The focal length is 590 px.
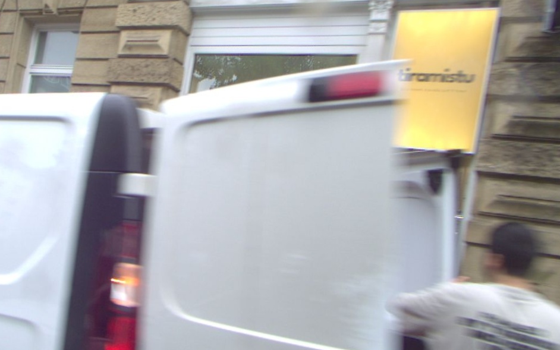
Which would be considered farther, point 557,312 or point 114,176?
point 557,312

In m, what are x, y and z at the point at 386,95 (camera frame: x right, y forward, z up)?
(0.25, 1.54, 0.18)

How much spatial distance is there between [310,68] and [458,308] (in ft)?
4.04

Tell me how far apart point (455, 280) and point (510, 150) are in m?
3.59

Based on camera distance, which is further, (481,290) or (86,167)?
(481,290)

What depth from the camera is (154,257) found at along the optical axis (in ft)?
6.06

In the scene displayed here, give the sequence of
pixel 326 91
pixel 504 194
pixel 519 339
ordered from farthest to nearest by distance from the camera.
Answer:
pixel 504 194, pixel 519 339, pixel 326 91

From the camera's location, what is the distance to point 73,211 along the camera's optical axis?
180 cm

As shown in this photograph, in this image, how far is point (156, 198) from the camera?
1701mm

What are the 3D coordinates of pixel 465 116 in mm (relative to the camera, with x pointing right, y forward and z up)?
(1735, 6171, 522)

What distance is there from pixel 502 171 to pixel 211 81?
451 cm

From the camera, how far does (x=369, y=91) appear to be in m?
1.68

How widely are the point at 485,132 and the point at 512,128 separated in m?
0.38

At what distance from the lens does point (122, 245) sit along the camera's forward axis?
1752 mm

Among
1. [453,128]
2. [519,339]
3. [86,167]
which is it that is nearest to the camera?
[86,167]

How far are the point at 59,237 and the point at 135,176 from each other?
13.4 inches

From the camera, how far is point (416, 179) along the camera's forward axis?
1517 mm

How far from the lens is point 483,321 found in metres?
2.25

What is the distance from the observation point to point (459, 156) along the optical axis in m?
2.67

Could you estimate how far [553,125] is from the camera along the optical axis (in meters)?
5.66

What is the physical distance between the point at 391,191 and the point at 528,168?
4.60m

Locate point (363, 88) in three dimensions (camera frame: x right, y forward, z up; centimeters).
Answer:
(20, 158, 21)

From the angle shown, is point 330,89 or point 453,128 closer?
point 330,89
